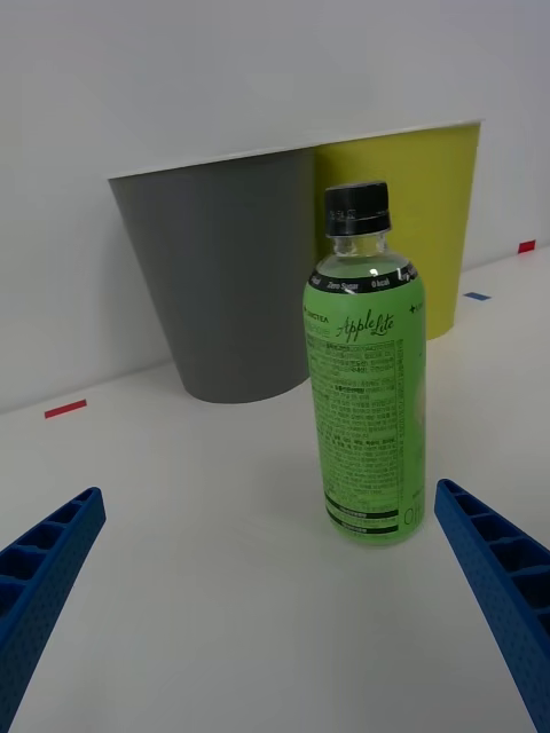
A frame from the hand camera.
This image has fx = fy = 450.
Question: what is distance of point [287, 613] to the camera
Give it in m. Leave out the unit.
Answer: 0.244

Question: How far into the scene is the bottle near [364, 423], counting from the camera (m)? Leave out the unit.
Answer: 0.234

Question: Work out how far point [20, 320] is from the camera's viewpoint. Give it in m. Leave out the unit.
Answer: 0.497

